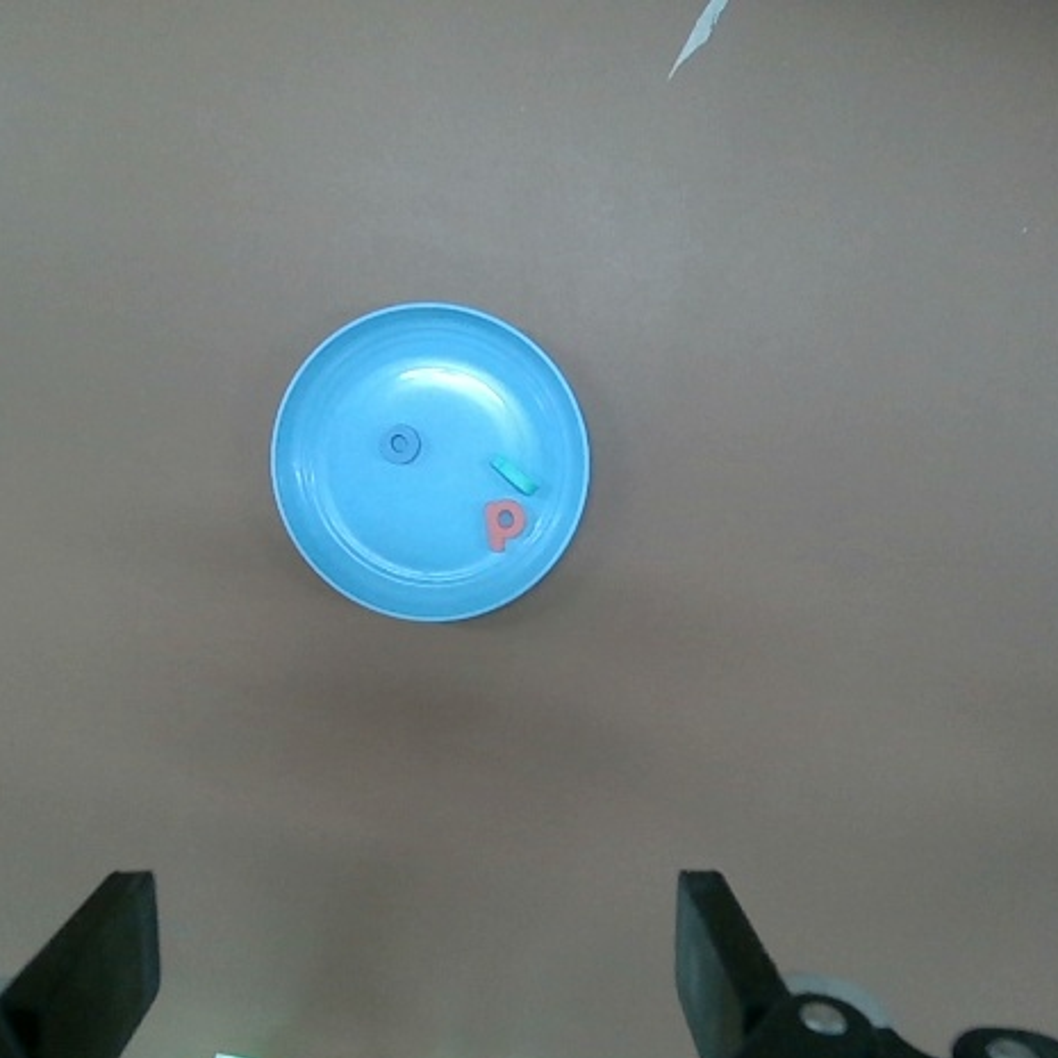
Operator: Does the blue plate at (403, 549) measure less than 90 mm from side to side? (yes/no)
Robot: No.
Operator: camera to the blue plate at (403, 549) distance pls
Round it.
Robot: 0.58 m.
